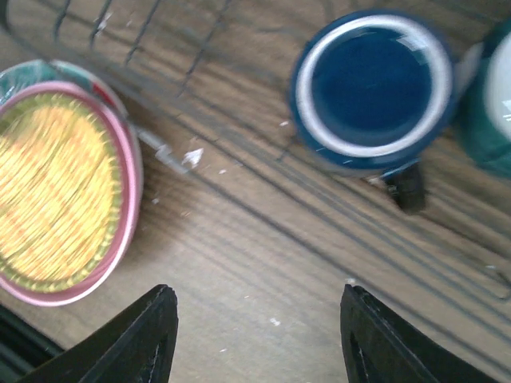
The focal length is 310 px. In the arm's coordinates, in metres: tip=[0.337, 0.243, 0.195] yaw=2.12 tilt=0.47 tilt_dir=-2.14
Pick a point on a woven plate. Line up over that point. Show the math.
Woven plate: pixel (61, 199)
Where the gripper would land: (304, 227)
Offset right in the picture ≈ -0.222 m
Offset up in the picture ≈ 0.023 m
Picture right, in the arm's axes = (cos(yaw), sin(yaw)) = (cos(2.12), sin(2.12)) = (-0.522, 0.853)
Picture up, in the arm's axes = (-sin(yaw), cos(yaw)) = (-0.853, -0.522)
Move = offset right · picture right + offset up · picture up = -0.222 · (-0.522, 0.853) + 0.023 · (-0.853, -0.522) = (0.096, -0.201) m
Goal = tip + move = (0.337, 0.243) + (0.096, -0.201) = (0.433, 0.042) m
Distance to move = √(0.096² + (-0.201)²) = 0.223 m
Lined up already (within 0.02 m)? 0.223 ≥ 0.02, so no
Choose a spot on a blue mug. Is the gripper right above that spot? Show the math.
Blue mug: pixel (371, 92)
Where the gripper would land: (304, 227)
Offset right in the picture ≈ 0.042 m
Offset up in the picture ≈ 0.083 m
Picture right, in the arm's axes = (cos(yaw), sin(yaw)) = (cos(2.12), sin(2.12)) = (-0.522, 0.853)
Picture up, in the arm's axes = (-sin(yaw), cos(yaw)) = (-0.853, -0.522)
Move = offset right · picture right + offset up · picture up = 0.042 · (-0.522, 0.853) + 0.083 · (-0.853, -0.522) = (-0.093, -0.007) m
Goal = tip + move = (0.337, 0.243) + (-0.093, -0.007) = (0.244, 0.236) m
Distance to move = √((-0.093)² + (-0.007)²) = 0.093 m
Lined up (within 0.02 m)? 0.093 ≥ 0.02, so no
